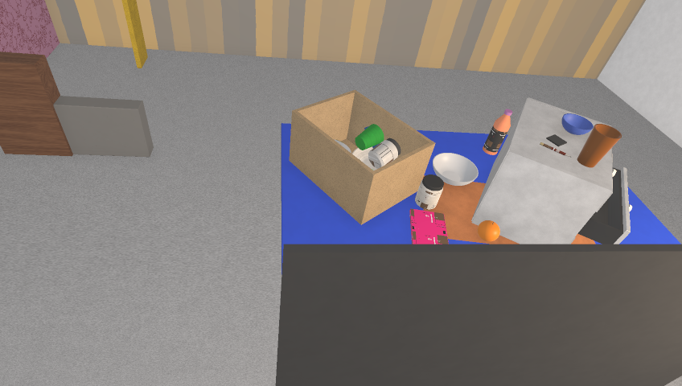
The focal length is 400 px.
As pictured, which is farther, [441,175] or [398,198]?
[441,175]

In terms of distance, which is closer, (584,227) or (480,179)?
(584,227)

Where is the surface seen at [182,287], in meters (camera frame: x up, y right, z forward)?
(-0.475, -0.798, 1.993)

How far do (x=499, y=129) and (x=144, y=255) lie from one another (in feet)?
6.080

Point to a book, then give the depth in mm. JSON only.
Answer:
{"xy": [428, 227], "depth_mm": 1327}

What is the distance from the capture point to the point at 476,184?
1.555 meters

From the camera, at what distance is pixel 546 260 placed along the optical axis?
0.822m

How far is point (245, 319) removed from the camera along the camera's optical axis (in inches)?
75.37

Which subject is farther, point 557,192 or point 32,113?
point 32,113

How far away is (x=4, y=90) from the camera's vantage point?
221.9 cm

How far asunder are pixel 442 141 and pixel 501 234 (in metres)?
0.540

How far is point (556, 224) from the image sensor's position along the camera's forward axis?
1.243 metres

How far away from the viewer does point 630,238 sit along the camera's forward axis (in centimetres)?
144.7

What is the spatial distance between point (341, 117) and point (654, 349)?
129.3 centimetres

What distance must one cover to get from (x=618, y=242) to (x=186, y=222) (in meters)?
2.058

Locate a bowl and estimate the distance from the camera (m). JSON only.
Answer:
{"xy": [577, 123], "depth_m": 1.337}

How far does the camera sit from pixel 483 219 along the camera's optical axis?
136.3cm

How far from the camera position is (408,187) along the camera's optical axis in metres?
1.403

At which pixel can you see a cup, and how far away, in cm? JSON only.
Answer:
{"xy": [369, 137], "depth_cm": 133.0}

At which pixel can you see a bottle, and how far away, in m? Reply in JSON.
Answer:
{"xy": [498, 133], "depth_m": 1.651}

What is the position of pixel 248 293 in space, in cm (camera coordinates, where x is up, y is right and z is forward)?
(-51.4, -46.9, 201.8)
